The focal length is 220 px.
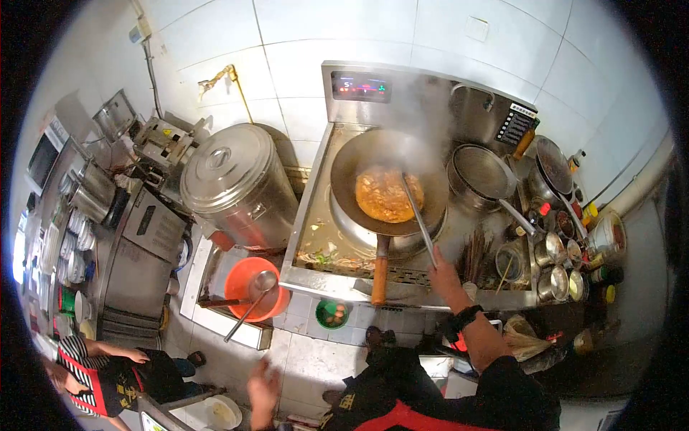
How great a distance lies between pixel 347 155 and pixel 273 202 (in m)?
0.582

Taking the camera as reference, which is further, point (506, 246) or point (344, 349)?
point (344, 349)

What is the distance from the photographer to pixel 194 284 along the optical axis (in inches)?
47.96

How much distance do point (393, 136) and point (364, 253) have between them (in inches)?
15.46

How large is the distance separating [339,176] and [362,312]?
38.41 inches

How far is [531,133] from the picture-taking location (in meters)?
0.737

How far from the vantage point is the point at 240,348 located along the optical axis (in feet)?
3.995

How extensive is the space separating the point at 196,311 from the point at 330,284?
1.163 meters

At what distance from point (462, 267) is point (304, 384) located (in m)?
1.241

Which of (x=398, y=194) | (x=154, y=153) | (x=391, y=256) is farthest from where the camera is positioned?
(x=154, y=153)

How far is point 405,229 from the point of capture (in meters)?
0.730

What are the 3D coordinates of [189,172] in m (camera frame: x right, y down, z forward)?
(-0.793, -0.233, 0.886)

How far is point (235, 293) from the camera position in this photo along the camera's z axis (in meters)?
1.127

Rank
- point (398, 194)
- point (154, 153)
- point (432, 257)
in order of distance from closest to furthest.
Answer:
point (432, 257)
point (398, 194)
point (154, 153)

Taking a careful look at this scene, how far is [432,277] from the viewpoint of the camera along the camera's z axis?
0.545 m

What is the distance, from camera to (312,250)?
0.749m

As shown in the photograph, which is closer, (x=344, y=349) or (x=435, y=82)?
(x=435, y=82)

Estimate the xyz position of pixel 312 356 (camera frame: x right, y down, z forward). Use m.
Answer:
(-0.223, 0.890, 1.207)

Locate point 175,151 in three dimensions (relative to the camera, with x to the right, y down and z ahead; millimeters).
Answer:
(-985, -386, 933)

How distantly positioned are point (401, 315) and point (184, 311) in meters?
1.510

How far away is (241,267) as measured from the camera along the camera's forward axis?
118.3 cm

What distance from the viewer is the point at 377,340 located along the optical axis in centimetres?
123.9
